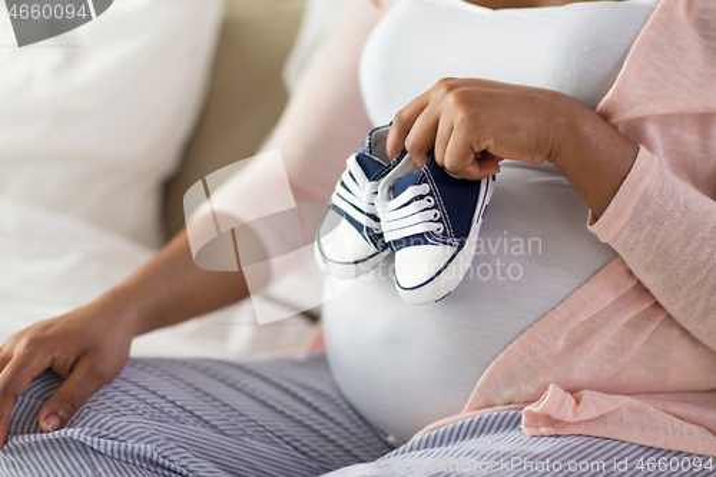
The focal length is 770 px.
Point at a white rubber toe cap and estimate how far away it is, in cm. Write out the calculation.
Location: (420, 264)
Edge pixels: (395, 275), (454, 247)
Apparent span = √((454 - 395)² + (275 - 247)²) = 65 px
Physical span ≈ 4.4 cm
Distance = focal length × physical span / apparent span = 770 × 4.4 / 65 = 52.1 cm
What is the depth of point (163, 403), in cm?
58.0
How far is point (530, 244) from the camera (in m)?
0.539
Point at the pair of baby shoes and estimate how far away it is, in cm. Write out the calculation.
Location: (403, 221)
Edge pixels: (330, 204), (476, 239)
Apparent span = √((476 - 330)² + (239 - 204)²) = 150 px
Physical span ≈ 10.3 cm
Distance = focal length × physical span / apparent span = 770 × 10.3 / 150 = 52.9 cm
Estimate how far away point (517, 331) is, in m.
0.525
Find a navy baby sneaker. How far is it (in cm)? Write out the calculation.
Location: (355, 212)
Edge pixels: (340, 277), (378, 128)
Apparent span = √((378 - 340)² + (277 - 128)²) = 154 px
Physical span ≈ 11.3 cm
Distance = focal length × physical span / apparent span = 770 × 11.3 / 154 = 56.5 cm
